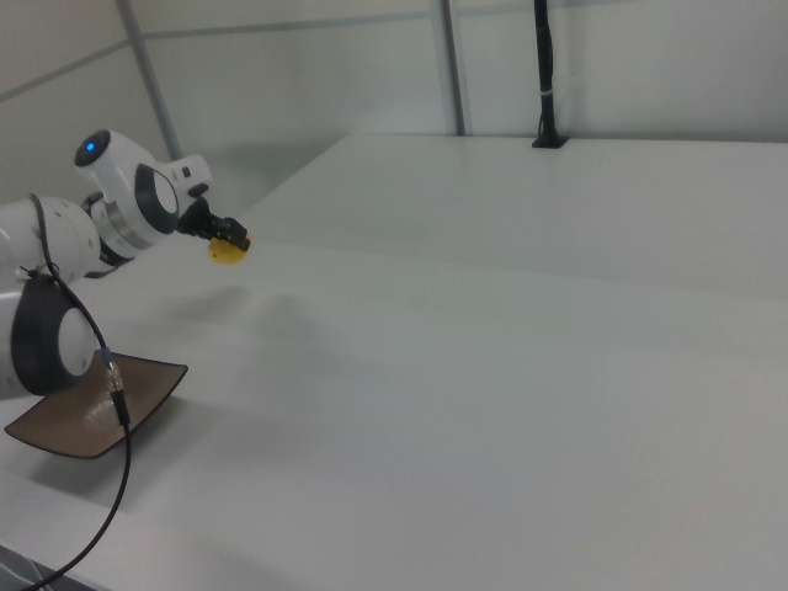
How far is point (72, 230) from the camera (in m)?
0.843
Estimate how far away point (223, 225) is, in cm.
127.5
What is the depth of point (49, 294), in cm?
73.6
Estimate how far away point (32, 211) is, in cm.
81.2
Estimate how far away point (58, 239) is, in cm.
81.6
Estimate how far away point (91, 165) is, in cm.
107.0
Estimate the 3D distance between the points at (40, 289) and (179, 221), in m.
0.505
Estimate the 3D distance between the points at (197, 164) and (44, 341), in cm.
55.9
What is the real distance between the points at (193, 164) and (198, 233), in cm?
16.1
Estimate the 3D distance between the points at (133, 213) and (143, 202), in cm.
2.1
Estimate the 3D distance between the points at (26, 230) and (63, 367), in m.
0.163
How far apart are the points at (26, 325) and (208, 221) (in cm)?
58.8
